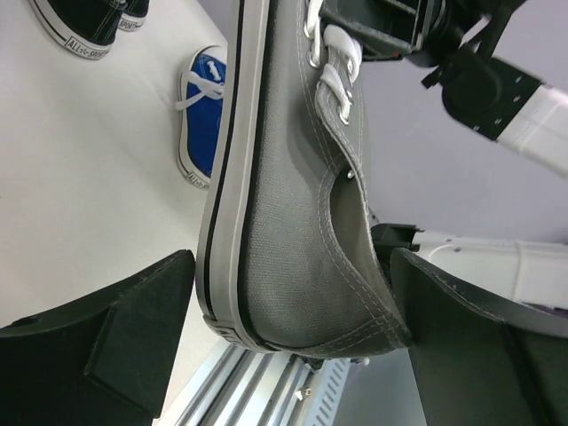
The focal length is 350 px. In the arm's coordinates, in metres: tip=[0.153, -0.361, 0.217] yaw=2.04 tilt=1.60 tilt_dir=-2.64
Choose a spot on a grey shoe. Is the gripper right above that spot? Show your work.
Grey shoe: pixel (290, 280)
Spot straight below the gripper: (290, 258)
Offset right in the picture: about -0.006 m
Offset up in the picture: about -0.017 m
Picture right, in the arm's axes = (cos(yaw), sin(yaw)) = (cos(2.04), sin(2.04)) = (-0.452, 0.892)
Picture up, in the arm's axes = (-sin(yaw), cos(yaw)) = (-0.892, -0.452)
Move = offset right * picture right + offset up * picture up = -0.006 * (-0.452, 0.892) + (-0.017) * (-0.892, -0.452) = (0.018, 0.002) m
Target = tip + move = (0.153, -0.361) + (0.018, 0.002) = (0.171, -0.359) m
Length of the move = sqrt(0.018^2 + 0.002^2) = 0.018 m
Lined up (within 0.02 m)? 0.018 < 0.02, so yes
